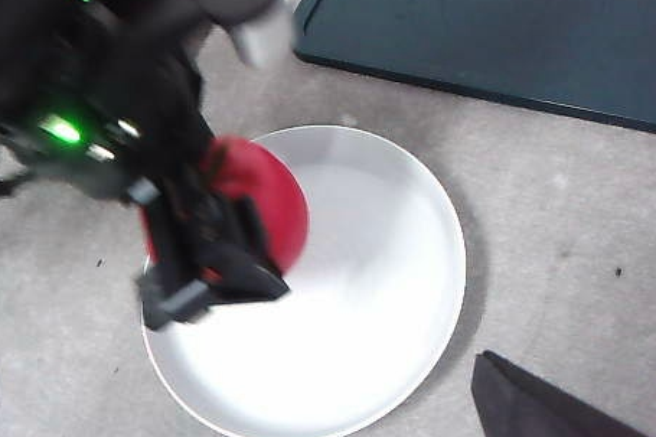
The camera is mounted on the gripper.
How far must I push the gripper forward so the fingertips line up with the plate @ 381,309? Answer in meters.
About 0.196 m.
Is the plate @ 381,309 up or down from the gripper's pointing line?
It's down in the gripper's frame.
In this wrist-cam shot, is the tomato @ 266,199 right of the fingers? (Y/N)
Y.
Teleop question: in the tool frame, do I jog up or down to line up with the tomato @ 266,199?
You'd move down.
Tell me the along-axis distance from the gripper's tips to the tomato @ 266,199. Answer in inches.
6.5 in more.
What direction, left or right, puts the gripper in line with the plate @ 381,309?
The plate @ 381,309? right.
